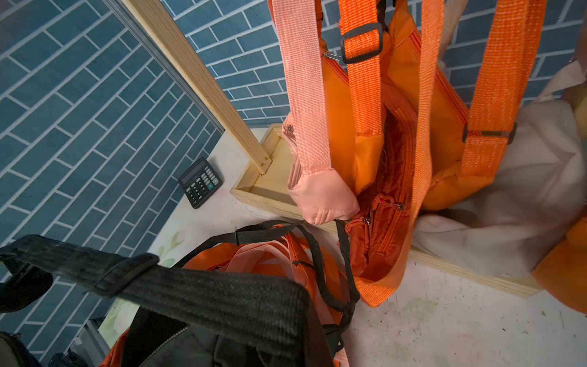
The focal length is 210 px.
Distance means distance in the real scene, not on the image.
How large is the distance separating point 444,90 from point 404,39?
0.289ft

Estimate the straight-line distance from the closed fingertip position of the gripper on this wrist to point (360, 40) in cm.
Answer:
18.3

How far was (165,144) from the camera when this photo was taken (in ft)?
2.315

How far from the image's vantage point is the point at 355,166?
0.831 feet

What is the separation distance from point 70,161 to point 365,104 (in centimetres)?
72.5

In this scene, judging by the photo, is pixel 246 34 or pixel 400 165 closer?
pixel 400 165

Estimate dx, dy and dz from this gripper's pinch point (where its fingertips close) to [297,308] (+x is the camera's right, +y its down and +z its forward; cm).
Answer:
(0.0, -0.8, -1.5)

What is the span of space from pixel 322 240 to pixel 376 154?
9.27 inches

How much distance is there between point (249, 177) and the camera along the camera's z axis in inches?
22.40

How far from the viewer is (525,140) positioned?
0.181 metres

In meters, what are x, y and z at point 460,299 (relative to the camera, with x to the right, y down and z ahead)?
(0.236, 0.146, 0.295)

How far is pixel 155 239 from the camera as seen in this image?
28.22 inches

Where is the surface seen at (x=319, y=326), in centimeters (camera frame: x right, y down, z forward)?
(0.9, 4.8, 7.7)

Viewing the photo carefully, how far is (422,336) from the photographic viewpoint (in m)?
0.293

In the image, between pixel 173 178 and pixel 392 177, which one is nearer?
pixel 392 177

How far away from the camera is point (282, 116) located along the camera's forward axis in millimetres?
697

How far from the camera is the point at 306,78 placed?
20.4cm

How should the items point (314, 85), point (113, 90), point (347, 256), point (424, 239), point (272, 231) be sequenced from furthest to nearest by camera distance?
point (113, 90)
point (272, 231)
point (347, 256)
point (424, 239)
point (314, 85)

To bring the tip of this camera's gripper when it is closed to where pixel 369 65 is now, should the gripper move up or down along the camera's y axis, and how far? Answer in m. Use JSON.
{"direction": "up", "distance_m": 0.149}

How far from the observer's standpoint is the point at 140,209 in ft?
2.192

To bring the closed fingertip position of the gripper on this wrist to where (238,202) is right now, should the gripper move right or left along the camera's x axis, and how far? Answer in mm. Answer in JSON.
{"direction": "left", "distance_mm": 164}

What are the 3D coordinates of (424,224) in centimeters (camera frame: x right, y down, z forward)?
(15.3, 3.8, 24.7)

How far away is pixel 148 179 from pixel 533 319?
908 mm

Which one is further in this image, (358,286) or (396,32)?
(396,32)

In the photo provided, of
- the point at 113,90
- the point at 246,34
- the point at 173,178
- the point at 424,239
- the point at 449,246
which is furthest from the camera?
the point at 173,178

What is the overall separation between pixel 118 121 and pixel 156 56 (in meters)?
0.227

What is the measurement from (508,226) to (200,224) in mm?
637
